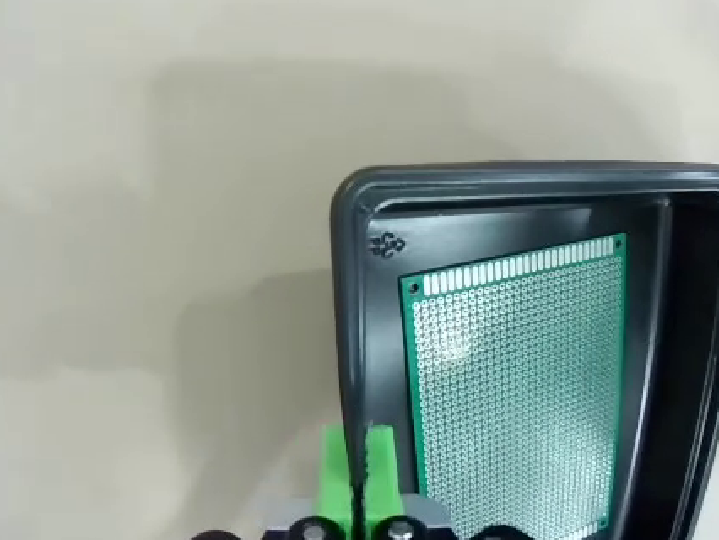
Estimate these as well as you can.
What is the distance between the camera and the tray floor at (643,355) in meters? 0.182 metres
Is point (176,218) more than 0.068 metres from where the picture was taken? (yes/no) yes
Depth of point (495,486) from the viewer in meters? 0.175 metres
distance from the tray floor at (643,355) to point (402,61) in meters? 0.121 metres
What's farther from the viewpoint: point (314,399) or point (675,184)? point (314,399)
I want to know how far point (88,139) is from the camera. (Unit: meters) 0.156 metres
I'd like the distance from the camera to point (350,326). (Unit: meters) 0.121 metres
